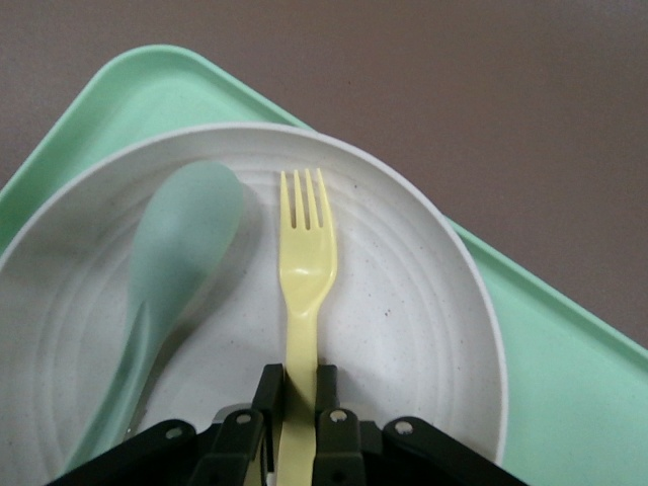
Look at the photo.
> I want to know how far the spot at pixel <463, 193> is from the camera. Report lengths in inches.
It's about 7.2 in away.
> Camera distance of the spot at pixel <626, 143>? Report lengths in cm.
Estimated at 18.6 cm.
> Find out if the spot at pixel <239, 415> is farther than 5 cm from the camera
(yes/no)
Yes
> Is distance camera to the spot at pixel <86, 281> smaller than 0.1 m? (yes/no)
No
